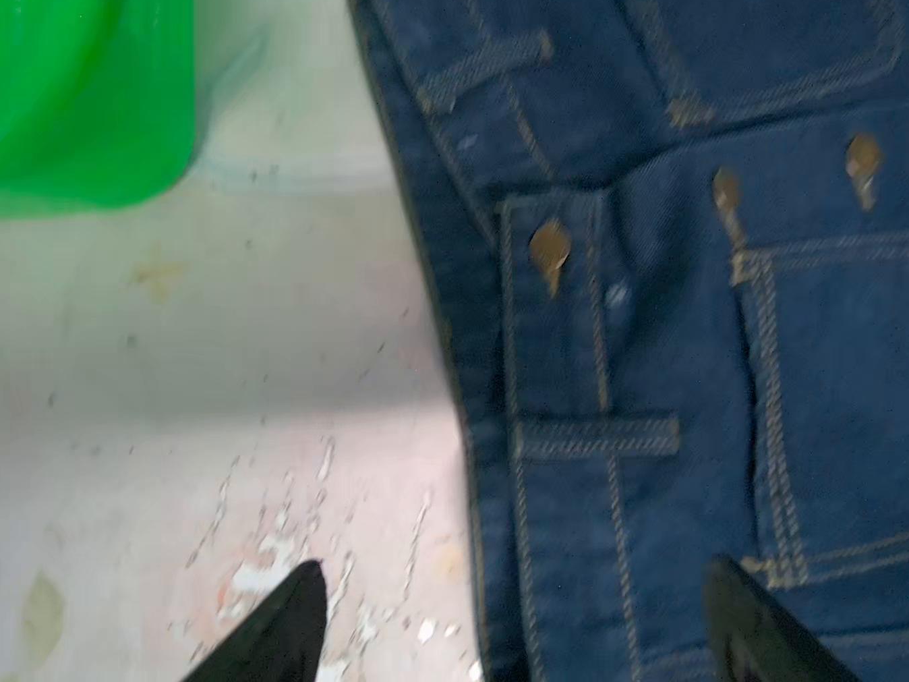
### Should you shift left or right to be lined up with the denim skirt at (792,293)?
With respect to the fingers, the denim skirt at (792,293) is located on the right.

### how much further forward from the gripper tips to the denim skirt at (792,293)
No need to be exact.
Measured along the approach axis, the fingertips are short of the denim skirt at (792,293) by 11 cm.

